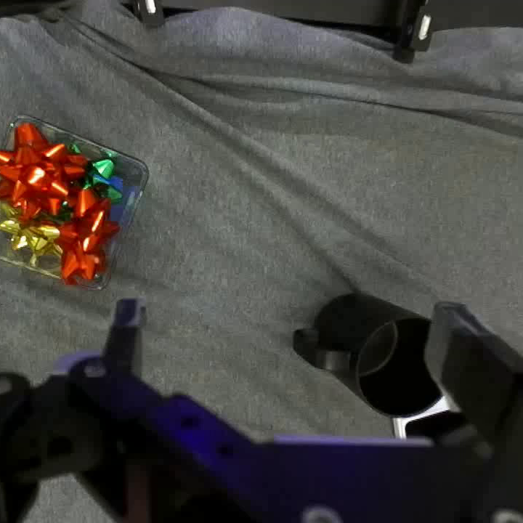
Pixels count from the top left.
<question>The black cup, length end to end? Use mm.</question>
<answer>111 mm.</answer>
<question>Tell me the width of the black cup in the real world. Use mm.</question>
<answer>72 mm.</answer>
<question>Report the depth value at the black cup. Use mm.</question>
<answer>392 mm.</answer>
